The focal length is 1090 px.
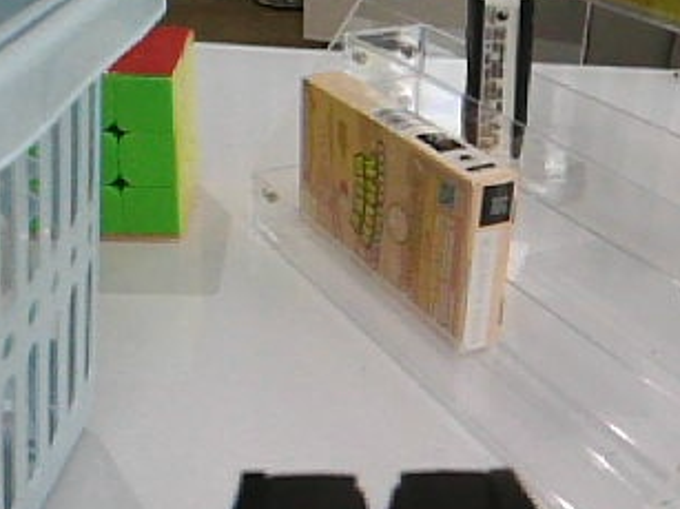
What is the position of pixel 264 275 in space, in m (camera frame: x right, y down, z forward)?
(-0.038, 0.011, 0.551)

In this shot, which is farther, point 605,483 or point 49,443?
point 605,483

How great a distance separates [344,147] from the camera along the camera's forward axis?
0.537 meters

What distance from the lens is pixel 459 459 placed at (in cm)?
42.3

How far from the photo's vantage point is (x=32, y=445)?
0.357 m

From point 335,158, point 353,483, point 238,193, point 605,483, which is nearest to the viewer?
point 353,483

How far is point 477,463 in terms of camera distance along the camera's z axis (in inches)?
16.51

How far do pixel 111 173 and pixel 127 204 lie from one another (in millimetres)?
20

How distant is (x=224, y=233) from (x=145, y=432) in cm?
18.2

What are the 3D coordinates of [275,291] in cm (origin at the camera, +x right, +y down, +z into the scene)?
(-3.2, 1.8, 53.7)

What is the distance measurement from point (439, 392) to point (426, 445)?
37 mm

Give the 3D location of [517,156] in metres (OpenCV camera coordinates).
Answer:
(0.079, -0.044, 0.487)

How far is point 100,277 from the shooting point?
54.4 centimetres

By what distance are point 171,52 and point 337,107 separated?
10.3cm

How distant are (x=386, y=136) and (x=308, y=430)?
14.2cm

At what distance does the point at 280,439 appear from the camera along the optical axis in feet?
1.410

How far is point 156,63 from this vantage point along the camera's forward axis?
55.6 centimetres

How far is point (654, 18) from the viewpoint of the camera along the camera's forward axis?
0.460 meters

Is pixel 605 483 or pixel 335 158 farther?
pixel 335 158

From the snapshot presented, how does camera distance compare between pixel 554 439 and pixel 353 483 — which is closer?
pixel 353 483

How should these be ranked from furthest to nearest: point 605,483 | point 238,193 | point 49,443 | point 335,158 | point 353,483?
point 238,193, point 335,158, point 605,483, point 49,443, point 353,483

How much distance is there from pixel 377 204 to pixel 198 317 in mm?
100

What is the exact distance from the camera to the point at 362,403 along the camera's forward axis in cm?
45.3
